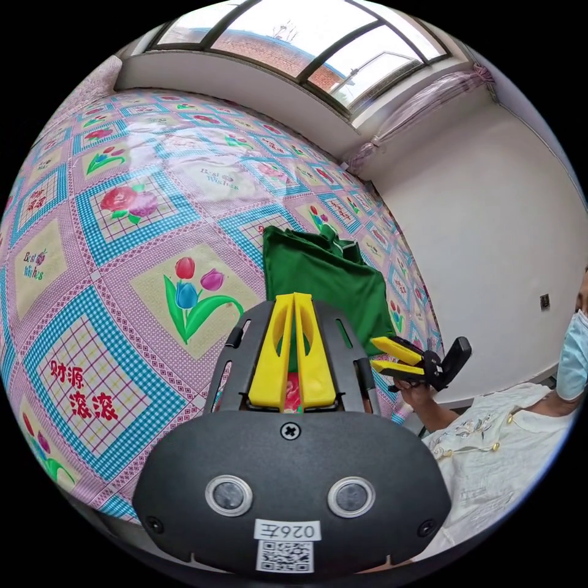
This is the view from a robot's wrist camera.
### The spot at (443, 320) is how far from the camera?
1087 mm

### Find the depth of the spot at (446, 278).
1075 mm

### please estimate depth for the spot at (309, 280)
460 mm

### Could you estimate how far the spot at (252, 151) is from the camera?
569 mm

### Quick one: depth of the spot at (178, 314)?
246 mm

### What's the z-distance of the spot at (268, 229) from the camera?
414 mm

